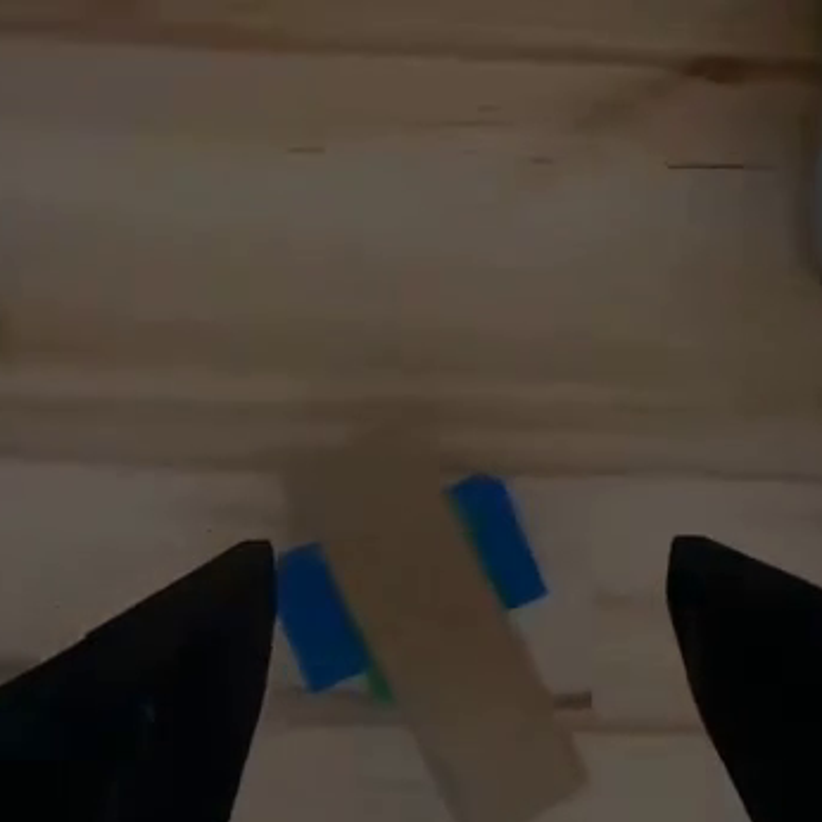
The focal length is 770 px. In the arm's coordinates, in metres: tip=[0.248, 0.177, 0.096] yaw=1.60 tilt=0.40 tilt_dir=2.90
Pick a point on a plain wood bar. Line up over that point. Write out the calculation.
Plain wood bar: pixel (438, 628)
Where the gripper would land: (443, 545)
Offset right in the image ≈ 0.000 m
Offset up in the image ≈ -0.015 m
Image right, in the arm's axes = (cos(yaw), sin(yaw)) = (cos(1.60), sin(1.60)) = (-0.029, 1.000)
Image up, in the arm's axes = (-sin(yaw), cos(yaw)) = (-1.000, -0.029)
Move = offset right · image right + offset up · image up = 0.000 · (-0.029, 1.000) + (-0.015) · (-1.000, -0.029) = (0.015, 0.000) m
Goal = tip + move = (0.248, 0.177) + (0.015, 0.000) = (0.263, 0.177) m
Distance to move = √(0.015² + 0.000²) = 0.015 m
Lined up before the move (within 0.02 m)? 0.015 < 0.02, so yes
